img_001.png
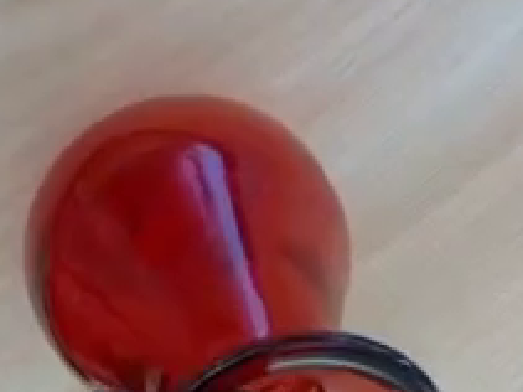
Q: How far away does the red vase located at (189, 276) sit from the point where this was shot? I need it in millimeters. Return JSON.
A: {"value_mm": 131}
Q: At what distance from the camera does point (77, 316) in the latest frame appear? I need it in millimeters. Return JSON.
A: {"value_mm": 137}
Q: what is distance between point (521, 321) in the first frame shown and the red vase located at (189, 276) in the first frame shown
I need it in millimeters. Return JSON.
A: {"value_mm": 132}
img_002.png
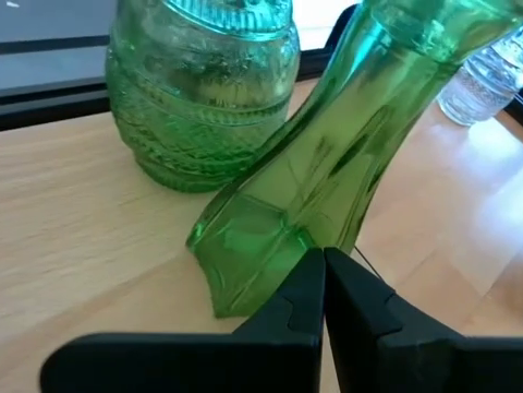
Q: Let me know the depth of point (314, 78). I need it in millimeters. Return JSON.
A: {"value_mm": 353}
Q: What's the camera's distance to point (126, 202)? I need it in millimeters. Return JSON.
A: {"value_mm": 164}
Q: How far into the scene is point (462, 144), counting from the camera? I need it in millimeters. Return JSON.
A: {"value_mm": 377}
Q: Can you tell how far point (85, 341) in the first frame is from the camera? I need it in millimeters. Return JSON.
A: {"value_mm": 136}
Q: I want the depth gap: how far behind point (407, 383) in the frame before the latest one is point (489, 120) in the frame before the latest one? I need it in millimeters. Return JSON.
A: {"value_mm": 101}
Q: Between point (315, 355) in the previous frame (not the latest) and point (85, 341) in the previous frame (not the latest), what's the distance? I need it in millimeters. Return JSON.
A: {"value_mm": 47}
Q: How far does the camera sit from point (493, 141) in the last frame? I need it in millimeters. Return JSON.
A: {"value_mm": 403}
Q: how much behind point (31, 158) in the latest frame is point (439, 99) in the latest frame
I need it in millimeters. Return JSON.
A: {"value_mm": 239}
